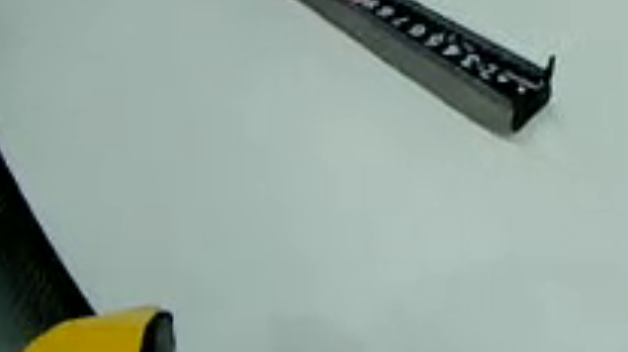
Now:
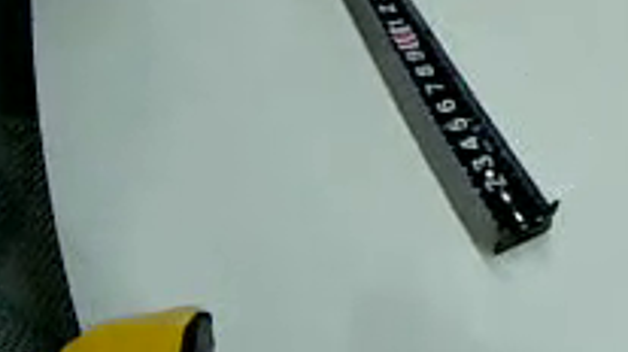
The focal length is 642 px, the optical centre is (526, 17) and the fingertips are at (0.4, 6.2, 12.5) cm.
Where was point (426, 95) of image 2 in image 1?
[396, 28]
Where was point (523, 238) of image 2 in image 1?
[532, 108]
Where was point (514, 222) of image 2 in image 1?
[518, 96]
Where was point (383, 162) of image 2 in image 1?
[370, 97]
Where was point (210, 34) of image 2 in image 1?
[164, 51]
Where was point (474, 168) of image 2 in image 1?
[466, 67]
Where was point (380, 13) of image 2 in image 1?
out of view
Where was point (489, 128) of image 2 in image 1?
[464, 33]
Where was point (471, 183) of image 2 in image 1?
[467, 80]
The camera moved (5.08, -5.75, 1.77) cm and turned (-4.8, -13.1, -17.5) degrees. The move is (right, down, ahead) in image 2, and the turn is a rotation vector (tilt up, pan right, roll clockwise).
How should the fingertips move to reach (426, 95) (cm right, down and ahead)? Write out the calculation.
Match in image 1: (396, 28)
Lens distortion: small
With the camera's turn undone = (396, 28) rotated by (4.8, 13.1, 17.5) degrees = (553, -42)
Shift in y = -42 - 95 = -137 px
Pixels from centre = -42 - 17 = -59 px
Depth = (focal length * move down - pixels from centre * move ahead) / shift = (642 * (-5.75) - (-59) * 1.77) / (-137) = (-3691.5 - (-104.43)) / (-137) = -3587.07 / (-137) = 26.2 cm
Right of the camera = (x - centre x) * depth / focal length = (426 - 526) * 26.2 / 642 = -4.1 cm
Down from the camera = (y - centre y) * depth / focal length = (95 - 17) * 26.2 / 642 = 3.2 cm
Offset = (right, down, depth) - fingertips = (-4.1, 3.2, 26.2) - (0.4, 6.2, 12.5) = (-4.5, -3.0, 13.7) cm
Between the fingers? no
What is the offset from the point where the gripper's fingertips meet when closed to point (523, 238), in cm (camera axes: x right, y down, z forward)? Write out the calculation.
Match in image 1: (532, 108)
Lens distortion: small
With the camera's turn undone = (532, 108) rotated by (4.8, 13.1, 17.5) degrees = (658, 76)
Shift in y = 76 - 238 = -162 px
Pixels from centre = 76 - 17 = 59 px
Depth = (focal length * move down - pixels from centre * move ahead) / shift = (642 * (-5.75) - 59 * 1.77) / (-162) = (-3691.5 - 104.43) / (-162) = -3795.93 / (-162) = 23.4 cm
Right of the camera ~ -0.1 cm
Down from the camera ~ 8.4 cm
Offset = (right, down, depth) - fingertips = (-0.1, 8.4, 23.4) - (0.4, 6.2, 12.5) = (-0.5, 2.2, 10.9) cm
Between the fingers? no
